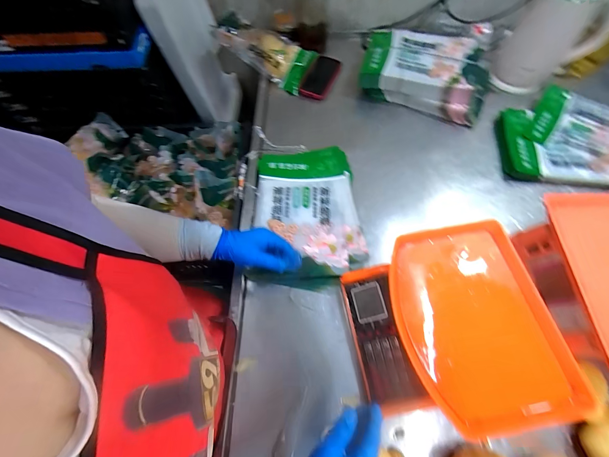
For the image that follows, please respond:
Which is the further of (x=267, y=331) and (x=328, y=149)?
(x=328, y=149)

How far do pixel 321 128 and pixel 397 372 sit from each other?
671mm

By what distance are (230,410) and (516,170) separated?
789 millimetres

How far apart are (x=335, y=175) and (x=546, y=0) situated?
0.66m

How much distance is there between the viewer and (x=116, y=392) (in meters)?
0.18

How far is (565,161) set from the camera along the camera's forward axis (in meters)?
0.65

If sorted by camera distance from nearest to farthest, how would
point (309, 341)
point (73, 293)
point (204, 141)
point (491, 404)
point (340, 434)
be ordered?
1. point (73, 293)
2. point (340, 434)
3. point (491, 404)
4. point (309, 341)
5. point (204, 141)

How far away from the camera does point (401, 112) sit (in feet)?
2.44

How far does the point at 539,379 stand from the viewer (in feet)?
1.24

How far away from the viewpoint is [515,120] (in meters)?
0.69

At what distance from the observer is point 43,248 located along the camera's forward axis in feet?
0.60

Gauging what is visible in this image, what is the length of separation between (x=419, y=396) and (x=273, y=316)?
0.28 meters

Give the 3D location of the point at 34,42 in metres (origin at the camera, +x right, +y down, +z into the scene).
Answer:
(-0.579, -0.398, 0.589)

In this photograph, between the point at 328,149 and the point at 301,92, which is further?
the point at 301,92

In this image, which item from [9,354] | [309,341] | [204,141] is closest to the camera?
[9,354]

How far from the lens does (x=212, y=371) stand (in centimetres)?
28.5

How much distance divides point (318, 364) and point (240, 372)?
142mm

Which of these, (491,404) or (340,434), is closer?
(340,434)

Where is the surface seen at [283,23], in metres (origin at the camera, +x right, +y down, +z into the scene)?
(-0.060, -0.579, 0.777)

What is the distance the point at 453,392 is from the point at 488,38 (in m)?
0.99

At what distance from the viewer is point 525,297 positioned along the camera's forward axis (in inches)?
17.24

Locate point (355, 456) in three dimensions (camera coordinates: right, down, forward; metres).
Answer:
(0.058, 0.261, 0.314)

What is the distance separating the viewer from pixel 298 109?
0.82 metres
